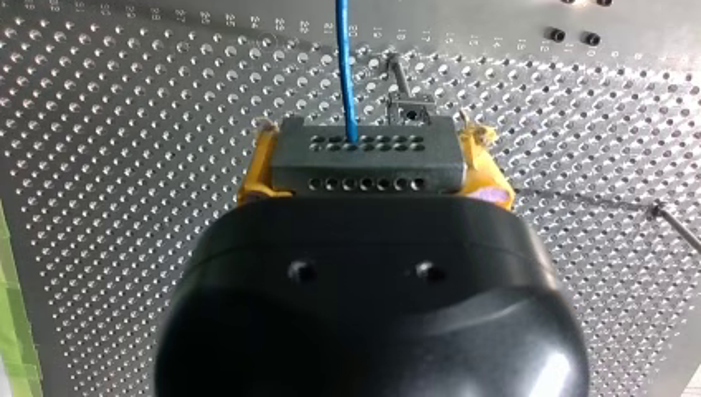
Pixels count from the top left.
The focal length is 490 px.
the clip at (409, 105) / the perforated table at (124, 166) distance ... 29.5 centimeters
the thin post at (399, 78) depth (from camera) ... 38.4 centimeters
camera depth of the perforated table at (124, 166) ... 47.1 centimeters
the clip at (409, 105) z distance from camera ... 32.1 centimeters
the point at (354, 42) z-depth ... 41.2 centimeters
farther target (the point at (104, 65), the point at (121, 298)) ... the point at (121, 298)
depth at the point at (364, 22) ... 40.4 centimeters
